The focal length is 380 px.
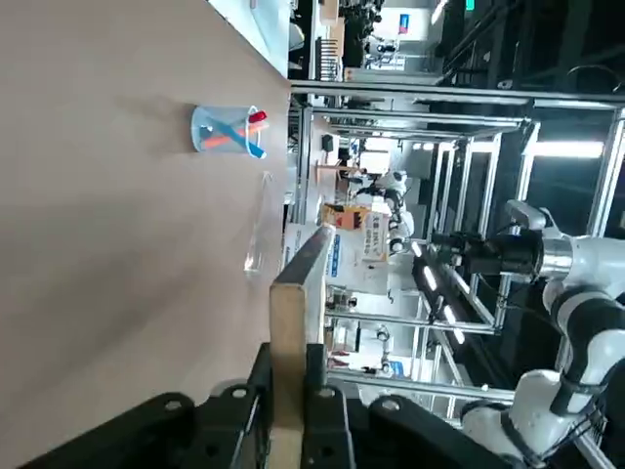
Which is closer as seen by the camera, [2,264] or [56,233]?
[2,264]

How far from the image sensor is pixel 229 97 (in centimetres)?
82.0

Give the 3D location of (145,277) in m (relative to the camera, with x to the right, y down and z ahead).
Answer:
(-0.242, 0.055, 0.543)

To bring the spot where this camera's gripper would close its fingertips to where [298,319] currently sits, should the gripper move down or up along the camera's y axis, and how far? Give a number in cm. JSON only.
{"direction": "up", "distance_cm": 2.6}

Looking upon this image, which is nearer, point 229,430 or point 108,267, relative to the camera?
point 229,430

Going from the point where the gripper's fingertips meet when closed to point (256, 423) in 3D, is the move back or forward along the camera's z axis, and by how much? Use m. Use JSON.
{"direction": "back", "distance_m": 0.050}

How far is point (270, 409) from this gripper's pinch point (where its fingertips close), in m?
0.04

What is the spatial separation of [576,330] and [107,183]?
28.00 inches

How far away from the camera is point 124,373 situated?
508 millimetres

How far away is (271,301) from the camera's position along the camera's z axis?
11.7 centimetres

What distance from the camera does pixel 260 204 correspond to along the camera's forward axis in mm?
1148

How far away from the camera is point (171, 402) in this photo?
10.4cm

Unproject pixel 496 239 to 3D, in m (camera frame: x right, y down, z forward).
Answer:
(0.320, 0.000, 0.662)

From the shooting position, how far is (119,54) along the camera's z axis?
0.45 m

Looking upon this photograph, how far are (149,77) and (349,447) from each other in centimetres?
55.6

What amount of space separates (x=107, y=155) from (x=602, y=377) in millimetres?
780

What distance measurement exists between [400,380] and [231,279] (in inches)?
39.79

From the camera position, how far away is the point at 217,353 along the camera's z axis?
2.883 feet

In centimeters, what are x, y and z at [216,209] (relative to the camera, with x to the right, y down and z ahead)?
(-20.5, -6.4, 79.6)

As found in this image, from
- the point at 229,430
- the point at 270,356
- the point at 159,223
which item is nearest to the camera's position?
the point at 229,430

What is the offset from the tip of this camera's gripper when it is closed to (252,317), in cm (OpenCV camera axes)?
(-18.3, 18.8, 101.6)

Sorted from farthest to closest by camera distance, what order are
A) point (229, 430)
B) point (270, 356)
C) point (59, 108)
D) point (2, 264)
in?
1. point (59, 108)
2. point (2, 264)
3. point (270, 356)
4. point (229, 430)

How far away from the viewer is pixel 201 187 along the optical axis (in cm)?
71.2

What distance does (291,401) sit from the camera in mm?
122

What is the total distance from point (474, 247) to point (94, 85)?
61.3 cm

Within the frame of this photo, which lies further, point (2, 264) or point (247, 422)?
point (2, 264)

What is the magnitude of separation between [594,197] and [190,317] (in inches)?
55.96
